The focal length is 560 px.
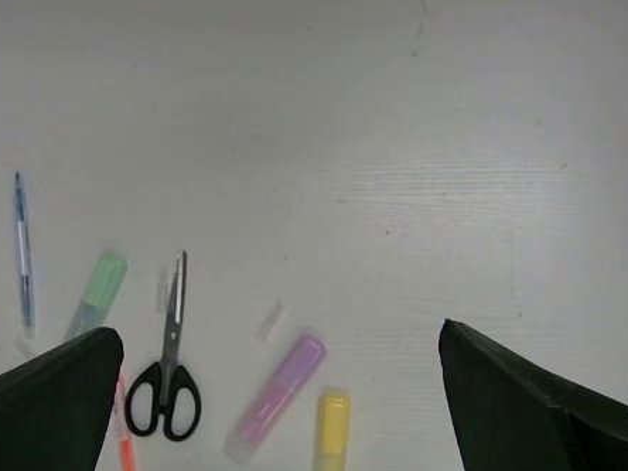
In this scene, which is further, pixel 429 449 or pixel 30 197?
pixel 30 197

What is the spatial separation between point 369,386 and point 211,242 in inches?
7.00

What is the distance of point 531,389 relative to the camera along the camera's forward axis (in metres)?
0.094

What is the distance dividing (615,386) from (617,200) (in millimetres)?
148

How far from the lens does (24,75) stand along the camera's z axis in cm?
50.6

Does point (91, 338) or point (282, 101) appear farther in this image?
point (282, 101)

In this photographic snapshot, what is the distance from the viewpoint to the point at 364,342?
453mm

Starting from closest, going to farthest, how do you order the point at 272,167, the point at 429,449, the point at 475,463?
the point at 475,463, the point at 429,449, the point at 272,167

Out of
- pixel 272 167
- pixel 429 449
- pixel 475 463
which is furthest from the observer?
pixel 272 167

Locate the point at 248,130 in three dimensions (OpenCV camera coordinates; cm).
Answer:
(-5.7, -8.9, 48.4)

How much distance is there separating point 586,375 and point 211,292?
0.309m

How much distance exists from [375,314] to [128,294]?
0.691 feet

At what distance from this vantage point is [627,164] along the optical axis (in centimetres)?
45.7

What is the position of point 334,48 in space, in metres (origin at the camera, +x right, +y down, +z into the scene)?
(0.017, -0.160, 0.487)

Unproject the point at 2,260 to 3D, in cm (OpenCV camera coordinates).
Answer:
(-27.7, 2.3, 48.4)

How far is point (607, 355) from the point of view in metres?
0.439

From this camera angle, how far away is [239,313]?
1.520 ft

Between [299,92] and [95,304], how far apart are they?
0.248m

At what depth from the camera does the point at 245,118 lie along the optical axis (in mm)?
485

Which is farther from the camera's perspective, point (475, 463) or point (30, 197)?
point (30, 197)

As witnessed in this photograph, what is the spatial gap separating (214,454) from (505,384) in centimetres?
39.8

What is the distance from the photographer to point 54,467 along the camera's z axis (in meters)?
0.106

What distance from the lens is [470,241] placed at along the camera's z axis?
18.02 inches
